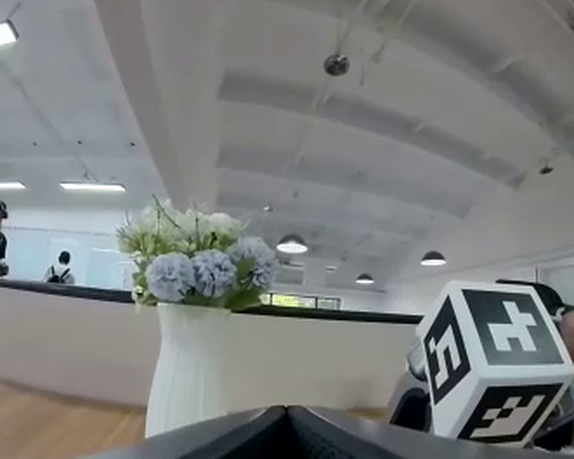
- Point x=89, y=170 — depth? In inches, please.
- Around 167.1 in.
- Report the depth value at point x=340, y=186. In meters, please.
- Maybe 4.815 m.
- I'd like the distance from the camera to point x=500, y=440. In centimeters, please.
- Close to 9.7 cm.
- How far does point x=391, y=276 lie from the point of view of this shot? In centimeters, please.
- 614.9 cm.
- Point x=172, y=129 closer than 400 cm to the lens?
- yes
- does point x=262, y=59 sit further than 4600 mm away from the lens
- no
